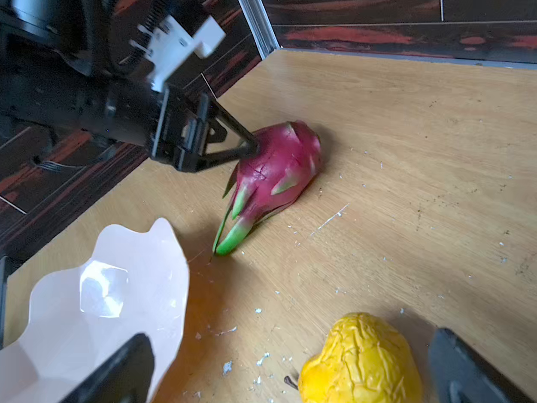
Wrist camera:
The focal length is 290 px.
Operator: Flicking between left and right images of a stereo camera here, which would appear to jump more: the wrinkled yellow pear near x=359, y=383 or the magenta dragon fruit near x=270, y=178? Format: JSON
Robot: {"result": "the wrinkled yellow pear"}
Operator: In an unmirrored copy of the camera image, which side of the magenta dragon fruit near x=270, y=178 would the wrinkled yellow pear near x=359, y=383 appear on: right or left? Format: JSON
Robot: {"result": "right"}
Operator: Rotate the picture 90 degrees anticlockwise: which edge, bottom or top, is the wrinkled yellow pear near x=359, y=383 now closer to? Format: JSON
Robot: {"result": "top"}
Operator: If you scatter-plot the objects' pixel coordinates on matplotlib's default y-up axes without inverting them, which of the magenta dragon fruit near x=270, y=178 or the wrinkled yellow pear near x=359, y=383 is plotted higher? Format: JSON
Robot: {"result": "the wrinkled yellow pear"}
